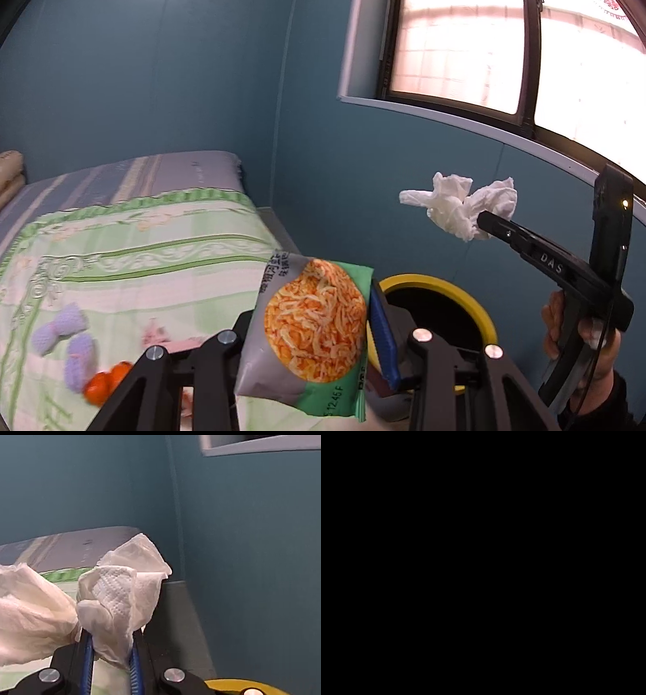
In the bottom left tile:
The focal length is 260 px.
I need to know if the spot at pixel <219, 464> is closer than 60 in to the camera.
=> yes
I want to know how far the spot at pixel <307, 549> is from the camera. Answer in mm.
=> The camera is 344 mm from the spot at pixel <307, 549>.
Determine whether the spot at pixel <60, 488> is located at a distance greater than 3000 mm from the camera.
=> no
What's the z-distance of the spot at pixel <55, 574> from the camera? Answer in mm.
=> Approximately 928 mm.
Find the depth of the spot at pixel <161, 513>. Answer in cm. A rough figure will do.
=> Roughly 170 cm from the viewpoint.
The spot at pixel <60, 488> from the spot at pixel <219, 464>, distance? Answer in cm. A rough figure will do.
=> Best guess: 123 cm.
